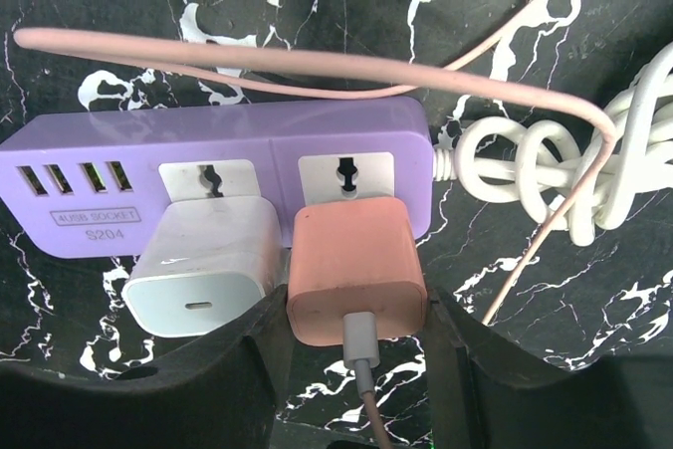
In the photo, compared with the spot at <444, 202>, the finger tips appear lower.
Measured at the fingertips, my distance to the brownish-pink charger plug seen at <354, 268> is 2.2 centimeters.
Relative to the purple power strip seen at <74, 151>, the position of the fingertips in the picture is lower.
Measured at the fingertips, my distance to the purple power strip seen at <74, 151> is 10.9 centimeters.
